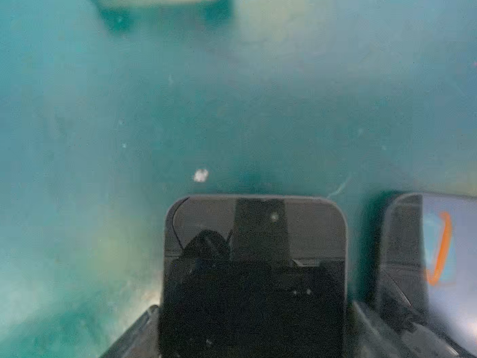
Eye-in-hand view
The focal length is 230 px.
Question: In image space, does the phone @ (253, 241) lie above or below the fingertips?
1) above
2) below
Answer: 1

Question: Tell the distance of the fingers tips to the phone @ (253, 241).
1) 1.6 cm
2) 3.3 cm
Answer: 2

